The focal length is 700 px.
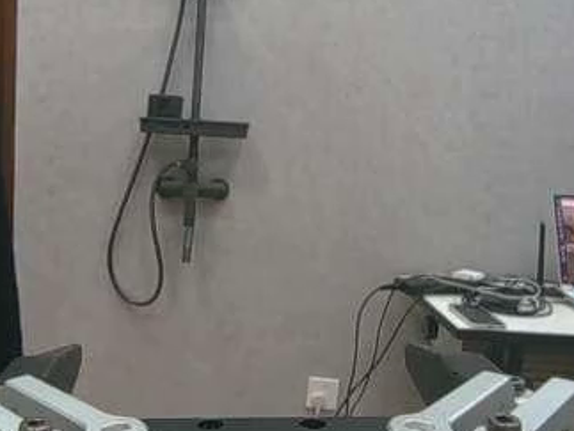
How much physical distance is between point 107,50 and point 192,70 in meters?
0.238

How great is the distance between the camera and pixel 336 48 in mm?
1901

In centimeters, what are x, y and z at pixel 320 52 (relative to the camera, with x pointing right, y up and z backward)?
(8.9, 44.3, -189.8)

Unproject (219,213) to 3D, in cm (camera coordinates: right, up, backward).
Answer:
(-18.8, 0.6, -192.8)

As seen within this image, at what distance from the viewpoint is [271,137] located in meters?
1.914

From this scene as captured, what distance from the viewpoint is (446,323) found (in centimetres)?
152.7

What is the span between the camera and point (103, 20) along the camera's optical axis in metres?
1.835

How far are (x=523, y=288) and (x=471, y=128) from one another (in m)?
0.464

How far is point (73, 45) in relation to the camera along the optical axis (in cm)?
183.5

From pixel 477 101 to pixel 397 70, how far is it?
9.25 inches

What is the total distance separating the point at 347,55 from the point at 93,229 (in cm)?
84.4

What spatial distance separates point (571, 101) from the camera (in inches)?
77.73

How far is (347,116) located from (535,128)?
0.514 meters

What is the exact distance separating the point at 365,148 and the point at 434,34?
1.167ft

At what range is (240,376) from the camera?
1.990 meters

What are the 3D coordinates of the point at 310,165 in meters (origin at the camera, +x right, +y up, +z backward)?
(0.060, 0.137, -1.934)

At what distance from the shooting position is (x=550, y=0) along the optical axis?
193.5cm

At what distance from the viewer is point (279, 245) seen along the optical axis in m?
1.953
